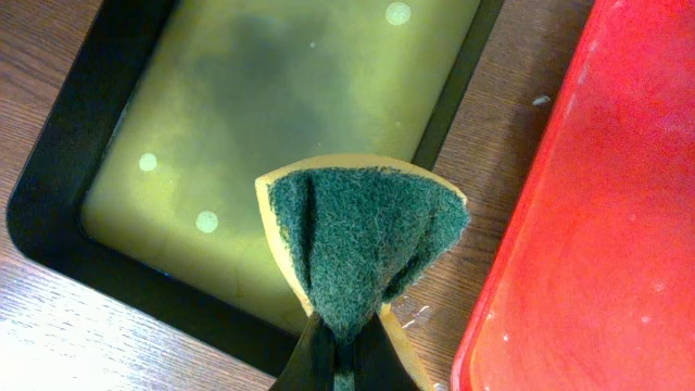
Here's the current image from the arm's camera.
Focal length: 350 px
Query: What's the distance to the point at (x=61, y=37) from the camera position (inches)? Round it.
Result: Around 9 inches.
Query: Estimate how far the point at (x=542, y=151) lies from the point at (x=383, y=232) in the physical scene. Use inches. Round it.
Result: Around 7 inches.
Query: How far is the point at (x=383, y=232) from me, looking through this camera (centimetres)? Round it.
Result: Around 8 centimetres.
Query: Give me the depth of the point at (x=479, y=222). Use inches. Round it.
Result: Around 8 inches.
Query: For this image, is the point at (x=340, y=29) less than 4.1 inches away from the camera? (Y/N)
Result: N.
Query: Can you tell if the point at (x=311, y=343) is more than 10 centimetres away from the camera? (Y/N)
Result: N.
